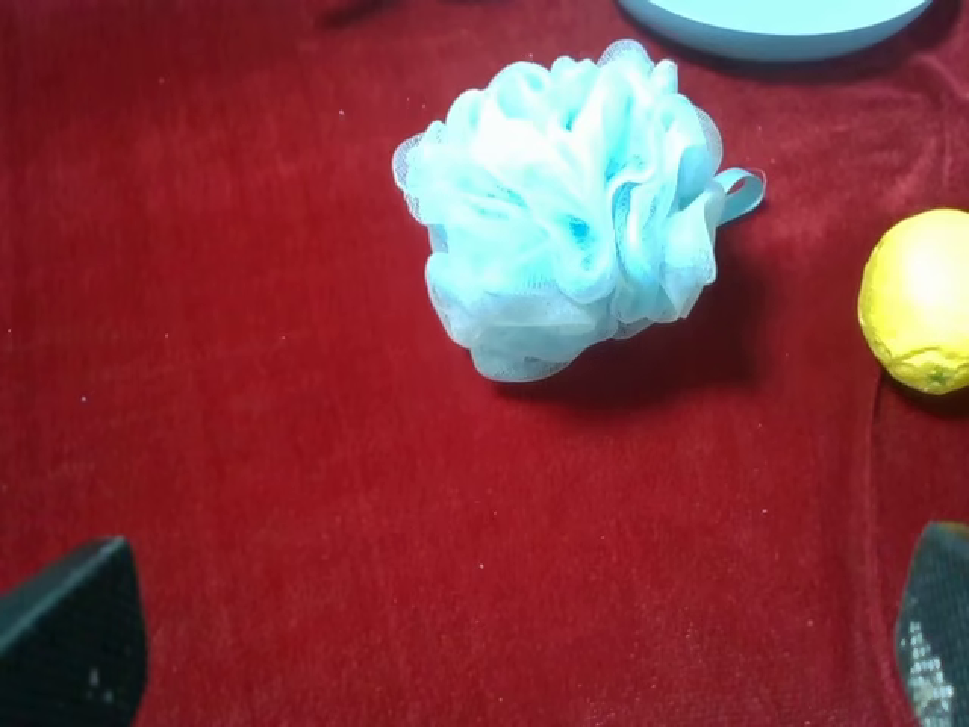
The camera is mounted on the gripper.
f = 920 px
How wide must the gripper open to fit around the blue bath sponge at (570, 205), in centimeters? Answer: 12.6cm
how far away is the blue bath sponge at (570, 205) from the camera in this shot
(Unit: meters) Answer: 0.335m
